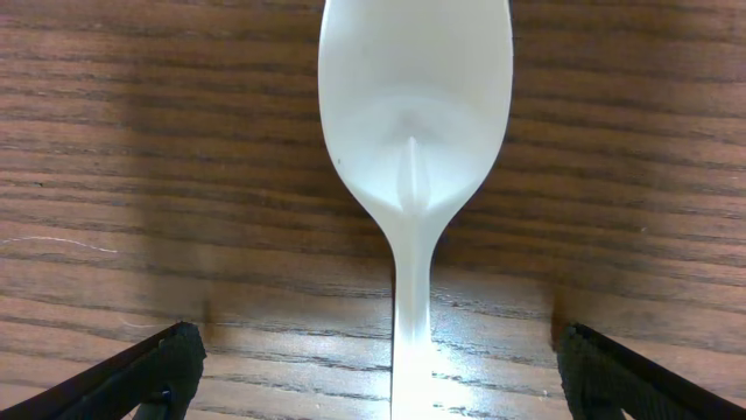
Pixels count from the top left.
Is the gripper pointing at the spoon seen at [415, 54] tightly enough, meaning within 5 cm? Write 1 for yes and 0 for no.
0
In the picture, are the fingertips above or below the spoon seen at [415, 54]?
below
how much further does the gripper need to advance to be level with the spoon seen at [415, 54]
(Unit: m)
0.010 m
